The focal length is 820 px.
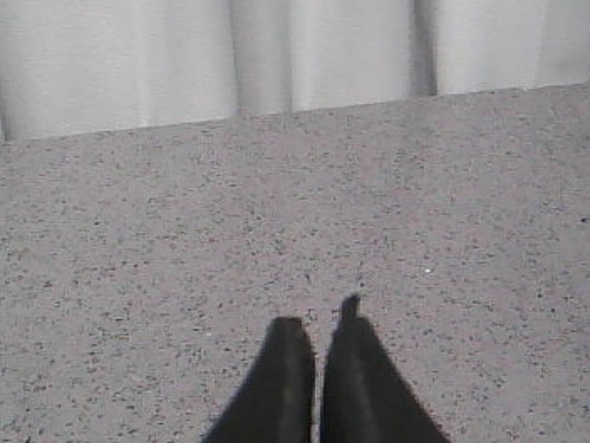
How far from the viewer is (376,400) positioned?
0.09 m

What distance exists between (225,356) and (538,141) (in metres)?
0.28

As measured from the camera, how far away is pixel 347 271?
1.447 ft

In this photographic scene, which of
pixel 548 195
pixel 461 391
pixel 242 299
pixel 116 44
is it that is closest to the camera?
pixel 461 391

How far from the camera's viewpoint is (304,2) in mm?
540

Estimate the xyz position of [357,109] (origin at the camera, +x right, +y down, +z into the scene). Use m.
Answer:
(0.045, -0.081, 0.592)

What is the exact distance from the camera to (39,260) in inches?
17.64

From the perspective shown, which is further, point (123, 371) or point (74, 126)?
point (74, 126)

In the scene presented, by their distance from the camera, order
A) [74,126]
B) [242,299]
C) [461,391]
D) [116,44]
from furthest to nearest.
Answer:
1. [74,126]
2. [116,44]
3. [242,299]
4. [461,391]

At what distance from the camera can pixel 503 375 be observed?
14.97 inches

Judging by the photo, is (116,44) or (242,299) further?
(116,44)

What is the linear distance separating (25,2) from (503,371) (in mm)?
369

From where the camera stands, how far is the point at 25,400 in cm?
36.9

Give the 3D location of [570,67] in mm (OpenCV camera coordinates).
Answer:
(215, -119, 630)

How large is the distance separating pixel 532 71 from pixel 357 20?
0.15 metres

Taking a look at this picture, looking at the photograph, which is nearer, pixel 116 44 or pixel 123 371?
pixel 123 371

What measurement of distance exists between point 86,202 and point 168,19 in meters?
0.12

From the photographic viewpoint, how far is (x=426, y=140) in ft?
1.82

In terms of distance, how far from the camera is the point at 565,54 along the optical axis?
0.62 metres

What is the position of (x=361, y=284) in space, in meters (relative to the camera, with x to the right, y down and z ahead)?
(0.034, 0.032, 0.432)

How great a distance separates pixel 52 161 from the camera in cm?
53.1

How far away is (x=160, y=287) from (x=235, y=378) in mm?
75

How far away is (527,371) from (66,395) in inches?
8.05
